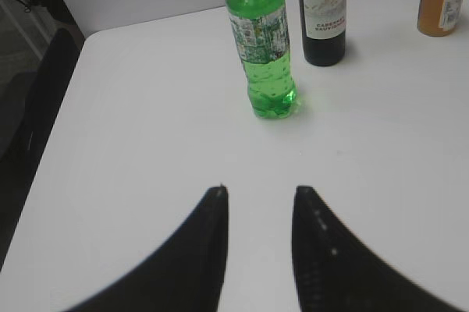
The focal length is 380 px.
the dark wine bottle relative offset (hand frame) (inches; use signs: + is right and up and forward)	3, 1, 16
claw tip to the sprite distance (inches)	12
